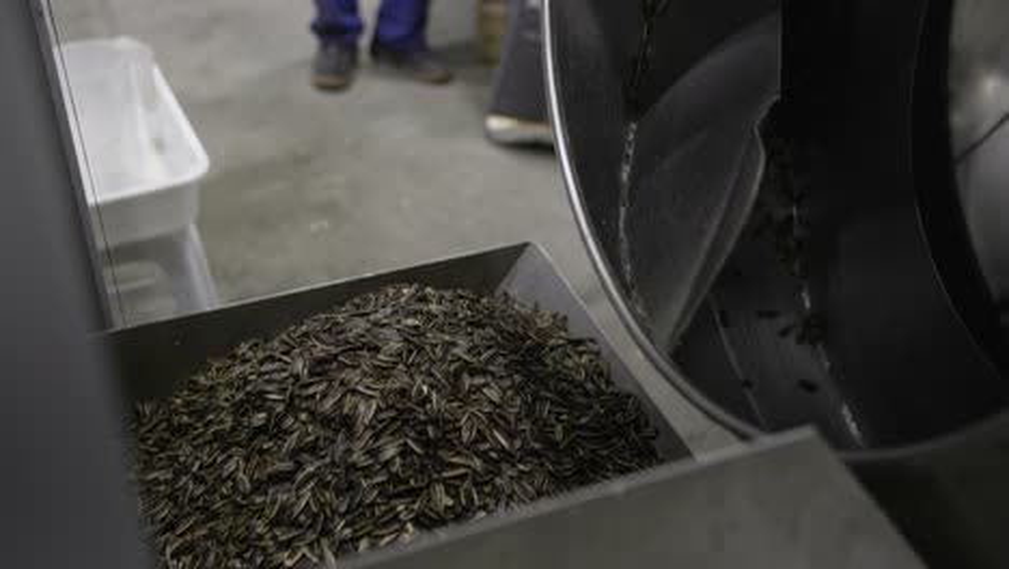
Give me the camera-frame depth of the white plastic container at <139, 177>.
3.28 m
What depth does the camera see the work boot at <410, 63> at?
4.78 m
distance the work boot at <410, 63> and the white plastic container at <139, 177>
1.64 m
